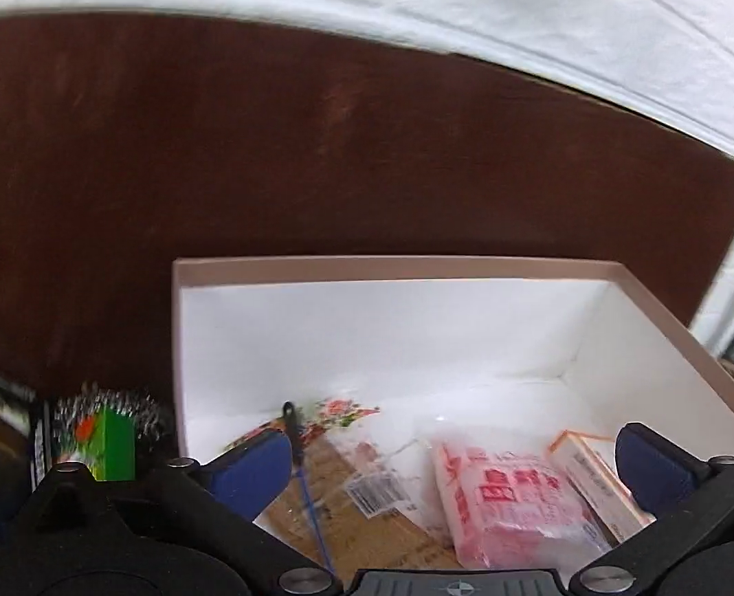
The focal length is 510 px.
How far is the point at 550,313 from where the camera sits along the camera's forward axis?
0.35 m

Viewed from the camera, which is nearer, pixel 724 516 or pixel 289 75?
pixel 724 516

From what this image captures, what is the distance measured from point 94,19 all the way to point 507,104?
8.49 inches

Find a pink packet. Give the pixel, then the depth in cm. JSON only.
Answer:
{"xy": [497, 502], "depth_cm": 24.2}

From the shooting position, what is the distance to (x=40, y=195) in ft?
0.68

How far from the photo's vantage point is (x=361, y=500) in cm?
26.6

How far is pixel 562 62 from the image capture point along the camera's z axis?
0.966 feet

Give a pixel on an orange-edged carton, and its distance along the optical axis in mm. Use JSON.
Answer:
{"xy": [594, 482], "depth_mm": 275}

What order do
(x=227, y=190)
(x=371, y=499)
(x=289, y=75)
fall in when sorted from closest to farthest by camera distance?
1. (x=289, y=75)
2. (x=227, y=190)
3. (x=371, y=499)

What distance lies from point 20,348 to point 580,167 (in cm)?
35.8

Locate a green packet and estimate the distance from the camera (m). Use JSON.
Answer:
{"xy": [106, 447], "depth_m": 0.212}

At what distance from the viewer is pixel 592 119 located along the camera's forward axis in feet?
0.93

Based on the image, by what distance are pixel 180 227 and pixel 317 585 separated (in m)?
0.21

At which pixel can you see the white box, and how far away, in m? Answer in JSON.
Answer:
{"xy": [367, 317], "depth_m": 0.299}

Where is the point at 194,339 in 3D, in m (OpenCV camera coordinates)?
(-0.093, 0.022, 0.263)

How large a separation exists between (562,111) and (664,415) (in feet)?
0.71

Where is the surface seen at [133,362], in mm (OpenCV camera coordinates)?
(-136, 36, 274)

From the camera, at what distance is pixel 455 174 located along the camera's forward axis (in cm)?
27.7

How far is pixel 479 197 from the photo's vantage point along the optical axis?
290 mm

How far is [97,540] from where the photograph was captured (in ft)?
0.22

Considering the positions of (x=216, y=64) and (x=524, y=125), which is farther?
(x=524, y=125)

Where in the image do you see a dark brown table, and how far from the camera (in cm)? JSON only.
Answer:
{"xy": [92, 172], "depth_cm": 21.1}
